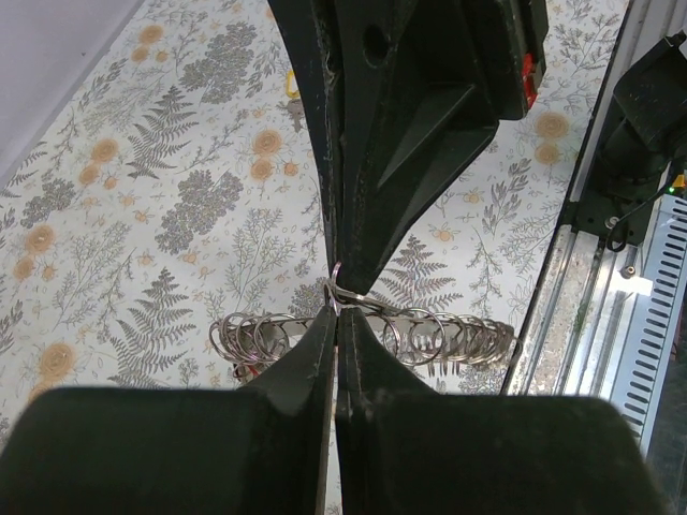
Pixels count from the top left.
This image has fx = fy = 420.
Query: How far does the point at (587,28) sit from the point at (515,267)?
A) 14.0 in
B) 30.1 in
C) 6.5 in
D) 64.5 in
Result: A
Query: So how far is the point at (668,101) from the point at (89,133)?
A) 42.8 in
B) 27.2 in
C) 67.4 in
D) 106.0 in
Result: B
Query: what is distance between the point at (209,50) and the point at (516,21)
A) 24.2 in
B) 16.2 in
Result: A
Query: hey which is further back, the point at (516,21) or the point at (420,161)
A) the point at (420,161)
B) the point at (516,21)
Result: A
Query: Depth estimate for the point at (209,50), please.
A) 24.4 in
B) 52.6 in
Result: A
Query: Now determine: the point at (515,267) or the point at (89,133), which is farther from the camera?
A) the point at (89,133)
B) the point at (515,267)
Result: A
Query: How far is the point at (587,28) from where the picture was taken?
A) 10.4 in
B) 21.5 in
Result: B
